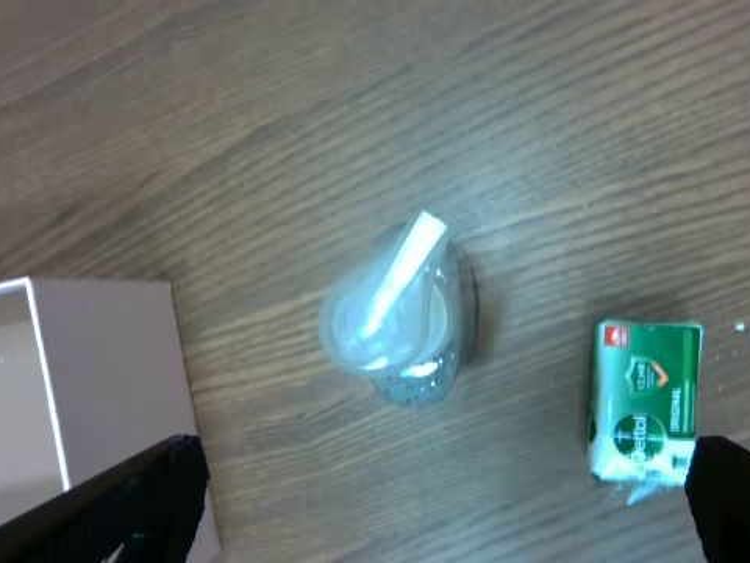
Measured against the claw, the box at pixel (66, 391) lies left.
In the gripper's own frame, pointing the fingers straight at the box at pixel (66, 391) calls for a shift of 0.188 m to the left and 0.085 m down.
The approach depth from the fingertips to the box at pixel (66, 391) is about 0.133 m.
